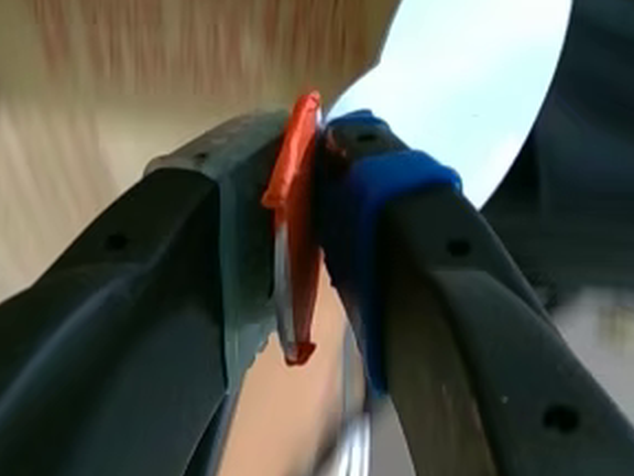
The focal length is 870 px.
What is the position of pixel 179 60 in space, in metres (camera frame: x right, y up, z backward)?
(-0.027, 0.035, -0.172)

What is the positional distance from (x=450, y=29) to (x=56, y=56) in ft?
0.288

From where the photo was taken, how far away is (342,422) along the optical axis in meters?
0.671

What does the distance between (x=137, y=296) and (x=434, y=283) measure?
1.05 inches

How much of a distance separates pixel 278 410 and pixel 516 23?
41.0 centimetres

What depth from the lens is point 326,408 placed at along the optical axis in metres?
0.661

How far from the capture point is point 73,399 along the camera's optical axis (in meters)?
0.071

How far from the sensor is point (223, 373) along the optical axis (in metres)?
0.108

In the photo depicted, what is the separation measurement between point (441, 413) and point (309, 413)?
0.554 m

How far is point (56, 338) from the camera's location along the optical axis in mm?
72

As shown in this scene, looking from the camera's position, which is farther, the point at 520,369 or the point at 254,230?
the point at 254,230

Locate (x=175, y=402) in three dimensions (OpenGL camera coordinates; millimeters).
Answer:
(-14, -16, -92)

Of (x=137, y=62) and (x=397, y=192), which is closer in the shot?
(x=397, y=192)

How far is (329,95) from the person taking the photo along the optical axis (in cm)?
16.6

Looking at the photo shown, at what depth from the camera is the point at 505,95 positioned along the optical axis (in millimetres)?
158

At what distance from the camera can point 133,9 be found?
0.165m

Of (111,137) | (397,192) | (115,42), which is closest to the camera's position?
(397,192)
